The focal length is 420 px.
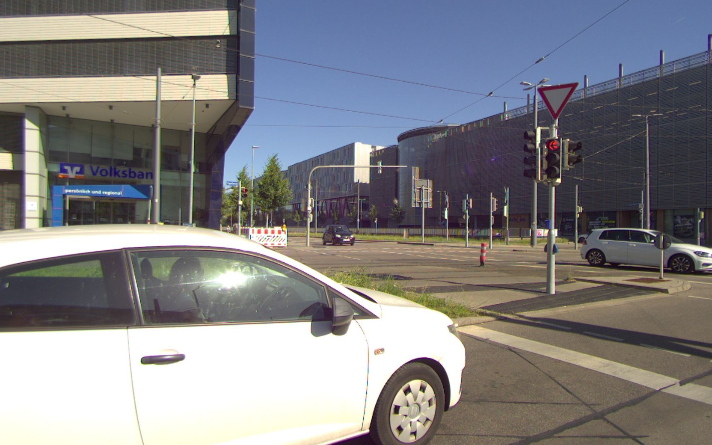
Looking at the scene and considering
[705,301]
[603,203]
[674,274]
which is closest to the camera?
[705,301]

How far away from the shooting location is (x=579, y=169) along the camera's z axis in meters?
67.5

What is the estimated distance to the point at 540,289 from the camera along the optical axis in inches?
360

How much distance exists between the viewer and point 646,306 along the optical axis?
25.1ft

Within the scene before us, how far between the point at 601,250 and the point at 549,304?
32.8 feet

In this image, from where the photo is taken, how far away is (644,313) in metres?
7.10

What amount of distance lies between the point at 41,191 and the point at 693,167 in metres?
69.9

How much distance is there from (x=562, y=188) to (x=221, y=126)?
2315 inches

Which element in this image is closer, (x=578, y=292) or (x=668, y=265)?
(x=578, y=292)

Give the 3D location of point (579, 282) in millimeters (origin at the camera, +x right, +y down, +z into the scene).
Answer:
(5408, 1396, 10337)

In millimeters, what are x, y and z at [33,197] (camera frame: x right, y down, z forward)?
(-20713, -1563, 26593)

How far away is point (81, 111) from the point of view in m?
28.2

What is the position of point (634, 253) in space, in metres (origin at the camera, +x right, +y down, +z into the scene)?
(9.76, 1.05, 14.99)

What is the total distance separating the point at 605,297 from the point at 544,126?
11.9ft

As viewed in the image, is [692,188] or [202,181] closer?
[202,181]

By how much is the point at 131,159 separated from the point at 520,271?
3295cm

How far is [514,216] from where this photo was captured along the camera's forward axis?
7889 centimetres

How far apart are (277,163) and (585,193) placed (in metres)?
52.3

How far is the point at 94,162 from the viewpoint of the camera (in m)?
29.7

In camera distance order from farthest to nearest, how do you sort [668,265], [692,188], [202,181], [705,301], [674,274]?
[692,188]
[202,181]
[668,265]
[674,274]
[705,301]

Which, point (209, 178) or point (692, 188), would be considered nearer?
point (209, 178)

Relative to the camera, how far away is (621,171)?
6199 cm

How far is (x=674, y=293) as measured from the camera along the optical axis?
8.87 meters
